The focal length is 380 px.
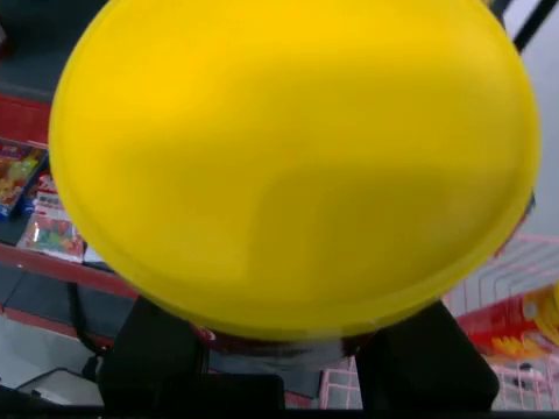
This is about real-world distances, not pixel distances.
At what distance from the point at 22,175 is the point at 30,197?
50 millimetres

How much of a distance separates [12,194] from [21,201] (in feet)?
0.066

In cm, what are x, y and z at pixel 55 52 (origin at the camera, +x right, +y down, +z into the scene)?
(-20.1, -14.1, 32.5)

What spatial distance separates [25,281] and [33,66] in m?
0.925

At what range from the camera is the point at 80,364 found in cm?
98.4

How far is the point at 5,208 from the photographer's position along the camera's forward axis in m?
0.660

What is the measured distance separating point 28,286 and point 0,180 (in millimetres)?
456

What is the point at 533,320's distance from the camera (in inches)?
15.98

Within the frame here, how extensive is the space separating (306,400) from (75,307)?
0.655 metres

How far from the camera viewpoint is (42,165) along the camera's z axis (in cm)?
71.7

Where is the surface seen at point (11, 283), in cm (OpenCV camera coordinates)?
(-75.5, 20.9, 100.7)

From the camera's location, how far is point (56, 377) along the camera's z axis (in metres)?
0.809

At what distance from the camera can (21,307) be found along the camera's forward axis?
98.4 cm

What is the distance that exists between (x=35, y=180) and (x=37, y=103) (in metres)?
0.490

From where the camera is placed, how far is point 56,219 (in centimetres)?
66.2

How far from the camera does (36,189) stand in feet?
2.255

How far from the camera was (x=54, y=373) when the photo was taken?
817mm

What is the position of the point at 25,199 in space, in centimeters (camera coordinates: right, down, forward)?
(-48.5, -1.9, 68.6)
